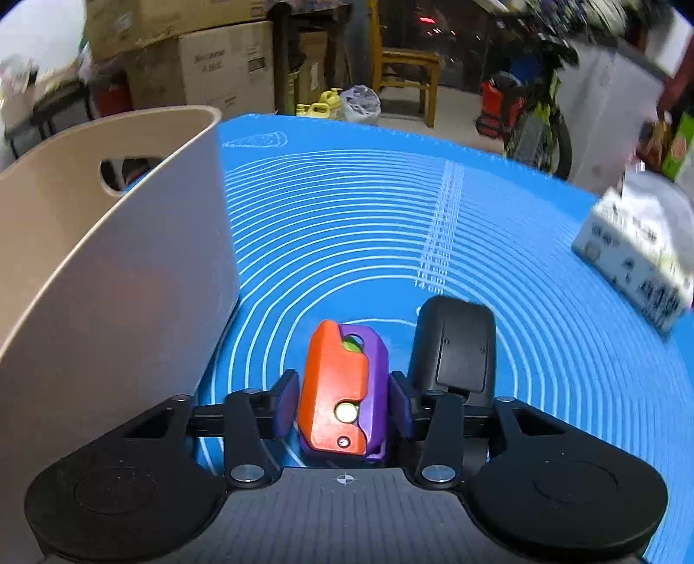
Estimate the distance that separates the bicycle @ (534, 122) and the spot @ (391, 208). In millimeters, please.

426

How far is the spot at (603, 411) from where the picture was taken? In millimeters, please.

156

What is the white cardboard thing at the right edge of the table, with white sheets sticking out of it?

A tissue box

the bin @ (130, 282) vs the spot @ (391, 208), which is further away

spot @ (391, 208)

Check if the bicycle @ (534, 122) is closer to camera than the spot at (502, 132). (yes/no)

yes

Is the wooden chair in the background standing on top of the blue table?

No, it's on the floor.

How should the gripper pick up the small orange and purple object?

Close the fingers gently on its left and right sides, then lift.

